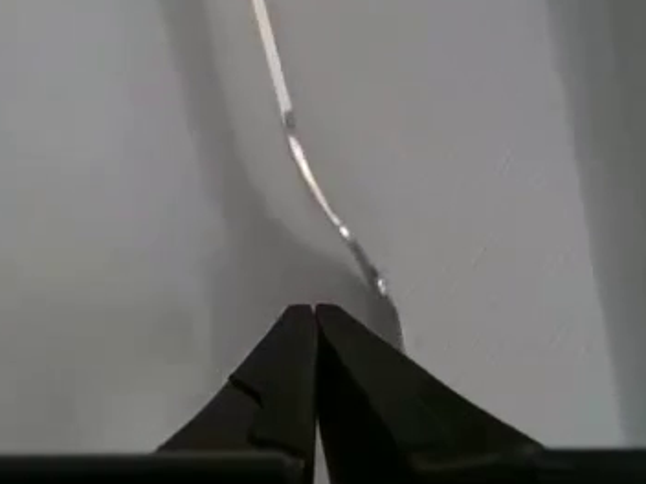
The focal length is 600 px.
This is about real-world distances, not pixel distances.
**Tell me how far it is between the spot at pixel (x=114, y=296) and the spot at pixel (x=362, y=382).**
6.7 centimetres

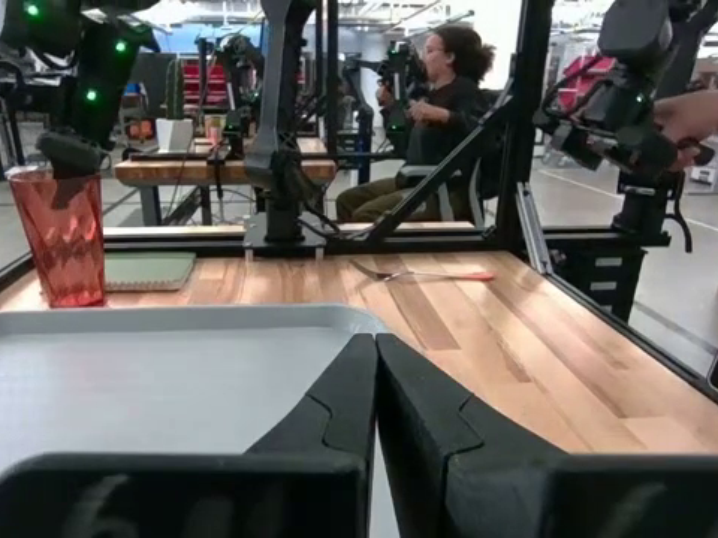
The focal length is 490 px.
**Tell me how far it is between the spot at pixel (x=445, y=475) and the spot at pixel (x=437, y=489).**
0.4 centimetres

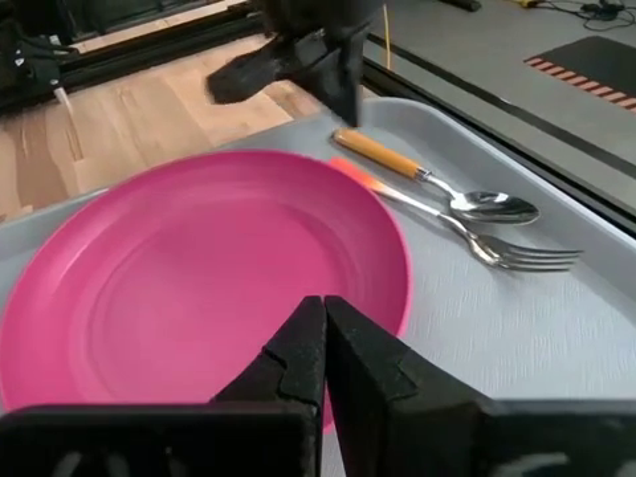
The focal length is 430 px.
**Tell me how far it is between the spot at pixel (x=404, y=400) and the spot at pixel (x=623, y=56).**
263.8 centimetres

